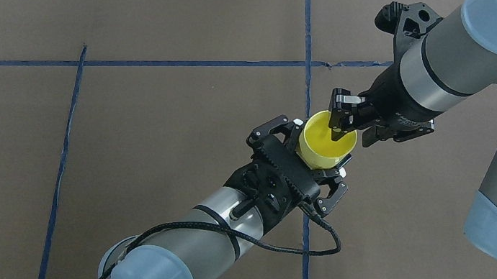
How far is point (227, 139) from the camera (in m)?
0.848
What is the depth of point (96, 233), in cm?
78.9
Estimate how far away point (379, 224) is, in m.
0.796
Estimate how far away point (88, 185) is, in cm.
81.7
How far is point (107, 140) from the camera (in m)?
0.843
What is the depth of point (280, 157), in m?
0.529
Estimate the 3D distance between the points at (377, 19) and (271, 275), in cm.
42.4
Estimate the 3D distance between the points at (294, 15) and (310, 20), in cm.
3.1
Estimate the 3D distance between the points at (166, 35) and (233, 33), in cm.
12.2
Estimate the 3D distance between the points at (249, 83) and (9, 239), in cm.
45.1
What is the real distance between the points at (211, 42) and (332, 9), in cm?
23.1
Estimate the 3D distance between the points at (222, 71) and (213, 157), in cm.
16.0
